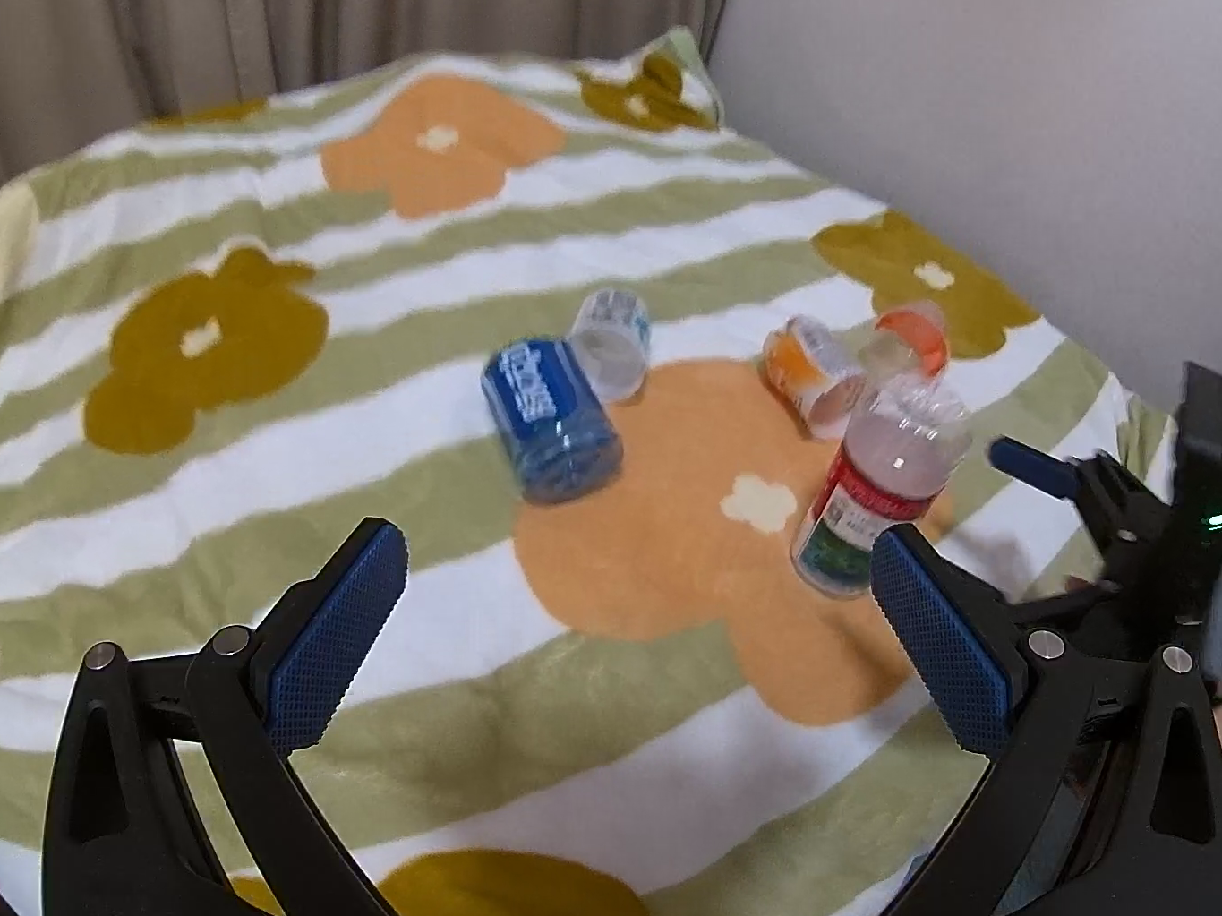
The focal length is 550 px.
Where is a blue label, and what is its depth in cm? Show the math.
Location: (538, 384)
Endpoints: (491, 408), (577, 364)
Span in the image = √((577 − 491)² + (408 − 364)²) = 97 px
True span ≈ 6.3 cm
Distance = focal length × true span / span in the image = 550 × 6.3 / 97 = 35.7 cm
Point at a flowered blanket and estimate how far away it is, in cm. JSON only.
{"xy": [607, 748], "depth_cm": 23.0}
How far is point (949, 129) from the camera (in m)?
0.751
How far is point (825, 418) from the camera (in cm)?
39.2
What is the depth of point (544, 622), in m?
0.282
